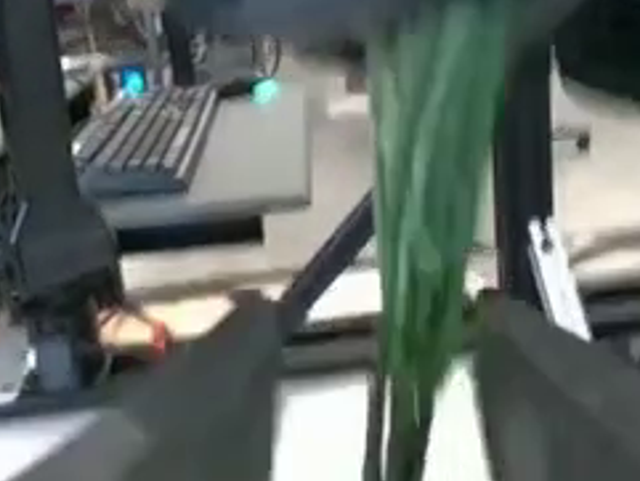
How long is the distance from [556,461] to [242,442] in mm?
29

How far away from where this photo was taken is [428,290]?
11.2 cm

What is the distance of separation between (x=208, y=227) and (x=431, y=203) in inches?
31.59

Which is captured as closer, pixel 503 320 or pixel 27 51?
pixel 503 320

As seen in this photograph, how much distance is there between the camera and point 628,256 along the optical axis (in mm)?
776

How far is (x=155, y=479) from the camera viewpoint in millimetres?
63

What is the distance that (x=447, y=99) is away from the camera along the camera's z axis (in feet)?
0.346

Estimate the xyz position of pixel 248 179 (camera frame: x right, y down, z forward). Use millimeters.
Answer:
(-80, -69, 952)

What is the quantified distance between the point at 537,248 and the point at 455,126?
54.9 cm

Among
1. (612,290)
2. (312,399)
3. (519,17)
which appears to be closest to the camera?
(519,17)

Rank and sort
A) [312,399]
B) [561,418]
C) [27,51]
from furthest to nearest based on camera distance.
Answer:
[312,399], [27,51], [561,418]

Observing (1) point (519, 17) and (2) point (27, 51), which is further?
(2) point (27, 51)

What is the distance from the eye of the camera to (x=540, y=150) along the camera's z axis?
0.621m

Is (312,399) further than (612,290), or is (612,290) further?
(612,290)

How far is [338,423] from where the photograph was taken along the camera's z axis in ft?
1.990

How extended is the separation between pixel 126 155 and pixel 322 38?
0.871 m

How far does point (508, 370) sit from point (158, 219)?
0.815 m

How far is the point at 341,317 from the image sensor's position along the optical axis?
0.715m

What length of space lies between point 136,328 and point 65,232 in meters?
0.135

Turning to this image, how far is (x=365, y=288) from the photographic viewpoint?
30.35 inches

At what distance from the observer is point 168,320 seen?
0.761 meters

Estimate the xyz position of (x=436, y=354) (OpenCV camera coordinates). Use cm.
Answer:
(1.5, 1.5, 11.5)

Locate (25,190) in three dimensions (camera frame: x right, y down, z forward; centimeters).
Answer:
(-20.2, -3.5, 58.2)
